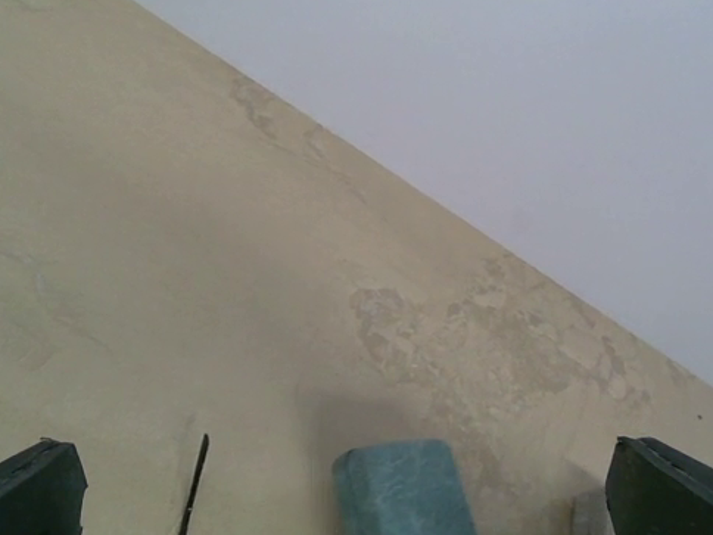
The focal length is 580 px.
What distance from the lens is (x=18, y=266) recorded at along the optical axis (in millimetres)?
308

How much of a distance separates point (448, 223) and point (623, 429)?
26.6cm

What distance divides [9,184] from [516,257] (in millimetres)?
479

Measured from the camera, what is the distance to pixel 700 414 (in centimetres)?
68.2

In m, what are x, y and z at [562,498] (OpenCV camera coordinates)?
(0.165, 0.186, 0.465)

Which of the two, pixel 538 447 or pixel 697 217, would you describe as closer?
pixel 538 447

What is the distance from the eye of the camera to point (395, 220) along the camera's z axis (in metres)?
0.533

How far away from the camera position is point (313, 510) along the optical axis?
334 millimetres

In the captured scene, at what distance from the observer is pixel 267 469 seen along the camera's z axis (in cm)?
33.1

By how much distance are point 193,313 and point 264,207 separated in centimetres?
11.8

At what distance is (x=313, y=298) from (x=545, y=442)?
0.239m

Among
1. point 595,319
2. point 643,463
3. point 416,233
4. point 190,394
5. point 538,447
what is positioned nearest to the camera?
point 643,463

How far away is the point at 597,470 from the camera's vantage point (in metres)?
0.510

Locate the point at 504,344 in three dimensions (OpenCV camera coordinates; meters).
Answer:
(0.135, 0.070, 0.529)

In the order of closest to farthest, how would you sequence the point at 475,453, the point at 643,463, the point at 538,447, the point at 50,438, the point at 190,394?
the point at 643,463, the point at 50,438, the point at 190,394, the point at 475,453, the point at 538,447

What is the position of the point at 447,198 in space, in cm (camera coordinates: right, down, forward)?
(9.1, -7.0, 58.7)

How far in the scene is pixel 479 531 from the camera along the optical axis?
0.398m

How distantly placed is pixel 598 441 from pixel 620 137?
0.276 meters

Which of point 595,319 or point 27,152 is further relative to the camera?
point 595,319

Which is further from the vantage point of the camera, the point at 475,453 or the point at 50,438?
the point at 475,453

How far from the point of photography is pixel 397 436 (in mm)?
400

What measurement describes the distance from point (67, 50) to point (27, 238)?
0.169 meters

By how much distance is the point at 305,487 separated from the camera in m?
0.339
